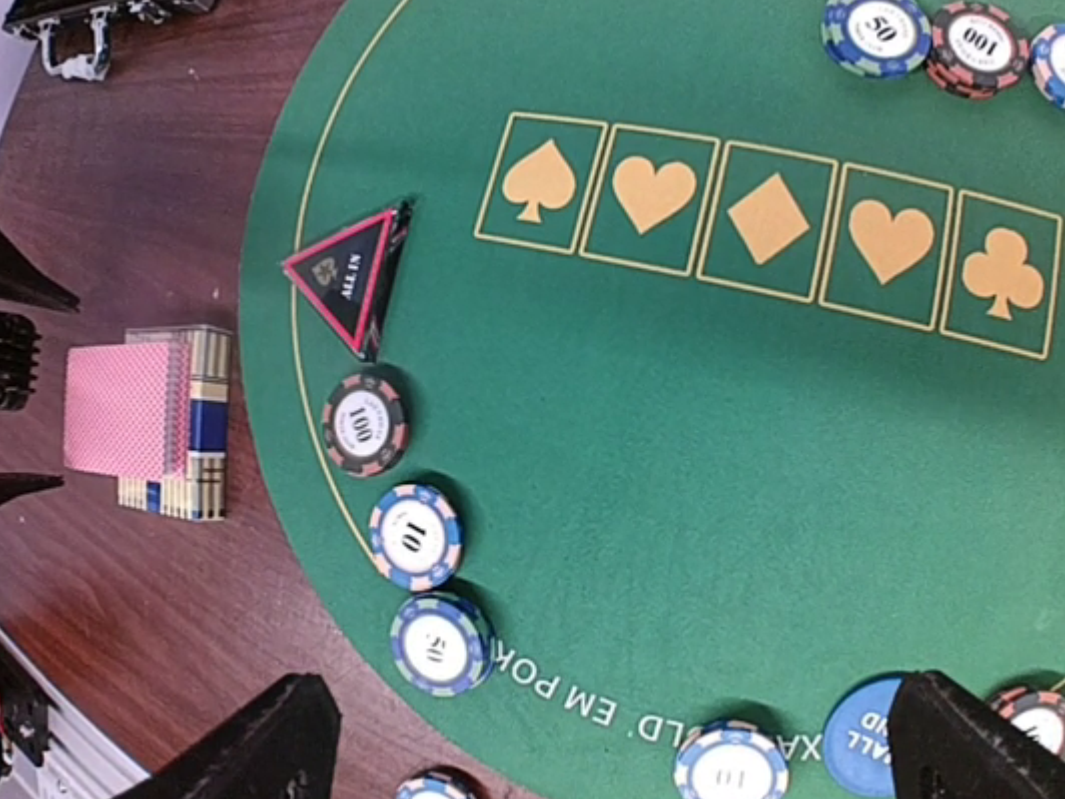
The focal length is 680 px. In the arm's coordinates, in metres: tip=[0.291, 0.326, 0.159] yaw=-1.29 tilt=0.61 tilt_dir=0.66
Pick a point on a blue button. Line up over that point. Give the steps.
Blue button: at (857, 747)
Spot straight below the gripper: (716, 577)
Error right in the image ≈ 0.053 m
Error up in the image ≈ -0.066 m
Image right, in the arm's axes = (cos(yaw), sin(yaw)) = (cos(-1.29), sin(-1.29)) = (0.277, -0.961)
Image up, in the arm's axes = (-sin(yaw), cos(yaw)) = (0.961, 0.277)
Move = error right · image right + error up · image up = 0.053 · (0.277, -0.961) + (-0.066) · (0.961, 0.277) = (-0.049, -0.069) m
Goal = tip + move = (0.291, 0.326) + (-0.049, -0.069) = (0.242, 0.257) m
Distance to move = √((-0.049)² + (-0.069)²) = 0.085 m
Lined up to begin with (within 0.02 m)? 0.085 ≥ 0.02, so no
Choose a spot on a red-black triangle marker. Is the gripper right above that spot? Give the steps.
Red-black triangle marker: at (345, 273)
Spot straight below the gripper: (716, 577)
Error right in the image ≈ -0.145 m
Error up in the image ≈ 0.119 m
Image right, in the arm's axes = (cos(yaw), sin(yaw)) = (cos(-1.29), sin(-1.29)) = (0.277, -0.961)
Image up, in the arm's axes = (-sin(yaw), cos(yaw)) = (0.961, 0.277)
Move = error right · image right + error up · image up = -0.145 · (0.277, -0.961) + 0.119 · (0.961, 0.277) = (0.074, 0.172) m
Goal = tip + move = (0.291, 0.326) + (0.074, 0.172) = (0.365, 0.498) m
Distance to move = √(0.074² + 0.172²) = 0.187 m
Lined up (within 0.02 m)? 0.187 ≥ 0.02, so no
